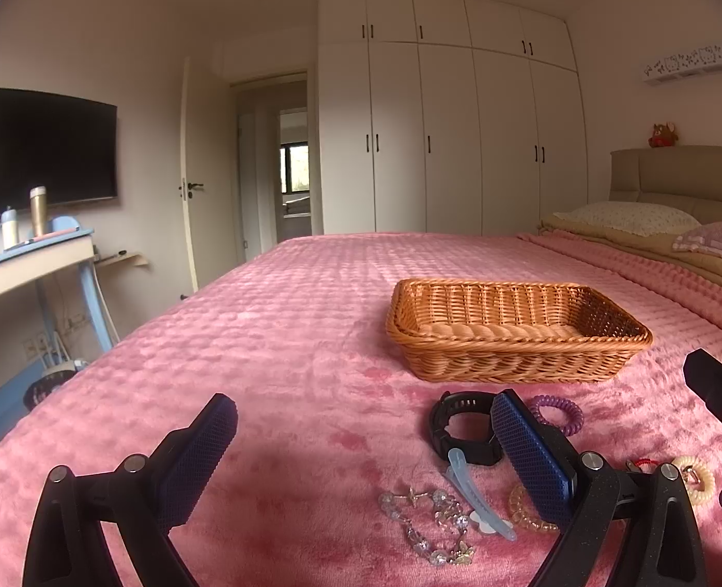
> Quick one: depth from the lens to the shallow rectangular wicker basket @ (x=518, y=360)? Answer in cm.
26.4
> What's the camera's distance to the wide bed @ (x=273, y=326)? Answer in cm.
44.1
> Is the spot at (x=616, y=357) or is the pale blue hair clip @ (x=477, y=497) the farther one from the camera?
spot at (x=616, y=357)
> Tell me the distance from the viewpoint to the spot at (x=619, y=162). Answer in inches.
52.8
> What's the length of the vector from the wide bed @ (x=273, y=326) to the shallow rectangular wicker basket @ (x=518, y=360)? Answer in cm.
32.4
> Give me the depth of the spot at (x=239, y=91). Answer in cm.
264.6
